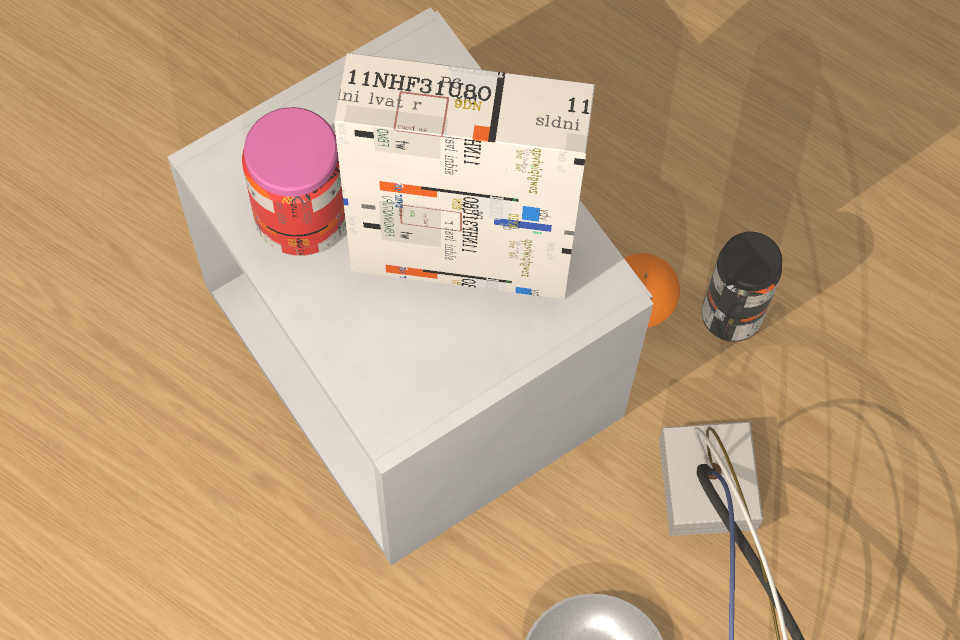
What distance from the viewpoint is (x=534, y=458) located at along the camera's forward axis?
192.0 centimetres

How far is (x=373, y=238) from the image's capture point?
1.644 m

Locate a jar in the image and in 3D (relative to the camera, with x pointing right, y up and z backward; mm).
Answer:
[294,181], at (-153, 114, -1603)

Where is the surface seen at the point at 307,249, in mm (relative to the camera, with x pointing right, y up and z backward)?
(-152, 62, -1707)

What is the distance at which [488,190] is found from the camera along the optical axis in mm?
1527

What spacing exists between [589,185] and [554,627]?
489 mm

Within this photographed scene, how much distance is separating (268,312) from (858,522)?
2.104ft

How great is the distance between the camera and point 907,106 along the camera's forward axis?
213.6cm

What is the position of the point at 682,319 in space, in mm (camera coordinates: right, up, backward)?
(213, 1, -2039)

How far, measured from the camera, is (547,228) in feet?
5.177

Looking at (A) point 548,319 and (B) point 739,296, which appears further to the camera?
(B) point 739,296

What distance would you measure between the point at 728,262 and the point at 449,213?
1.382ft

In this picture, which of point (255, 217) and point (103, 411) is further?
point (103, 411)

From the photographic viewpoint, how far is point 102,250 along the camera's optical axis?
6.749ft

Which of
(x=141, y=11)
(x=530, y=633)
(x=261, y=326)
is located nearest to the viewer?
(x=530, y=633)

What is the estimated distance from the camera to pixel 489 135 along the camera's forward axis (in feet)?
4.759

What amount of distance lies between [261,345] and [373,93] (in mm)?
597

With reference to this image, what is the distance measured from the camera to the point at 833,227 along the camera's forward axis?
6.826 feet
